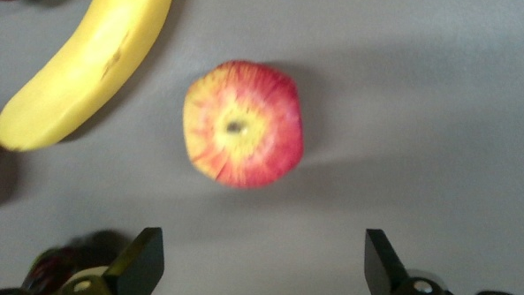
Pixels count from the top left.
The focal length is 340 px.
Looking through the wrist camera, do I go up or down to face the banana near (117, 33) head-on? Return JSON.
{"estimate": "up"}
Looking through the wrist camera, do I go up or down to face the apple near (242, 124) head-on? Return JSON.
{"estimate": "up"}
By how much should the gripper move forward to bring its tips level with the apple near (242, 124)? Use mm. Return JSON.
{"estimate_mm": 10}
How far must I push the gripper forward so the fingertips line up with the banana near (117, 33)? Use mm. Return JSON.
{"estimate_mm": 35}
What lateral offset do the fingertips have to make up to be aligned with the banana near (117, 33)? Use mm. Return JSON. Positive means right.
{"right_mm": -84}
